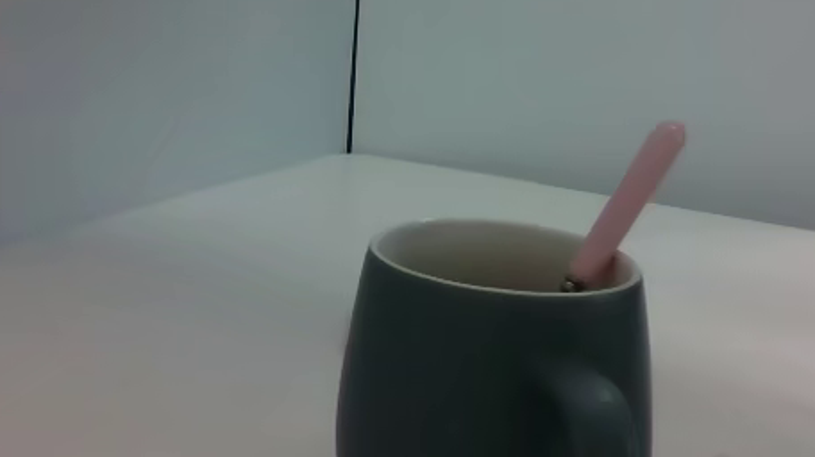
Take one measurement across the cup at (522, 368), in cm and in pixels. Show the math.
Real span ~ 8.5 cm
Opposite edges: (344, 368), (647, 368)
Span in the image = 647 - 344 = 303 px
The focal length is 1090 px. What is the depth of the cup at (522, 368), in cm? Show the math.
Depth = focal length * real span / span in the image = 1090 * 8.5 / 303 = 30.6 cm
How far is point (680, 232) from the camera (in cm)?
73.4
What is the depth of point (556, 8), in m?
0.866
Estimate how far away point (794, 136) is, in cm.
79.6
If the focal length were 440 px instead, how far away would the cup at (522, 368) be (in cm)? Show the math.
Depth = focal length * real span / span in the image = 440 * 8.5 / 303 = 12.3 cm
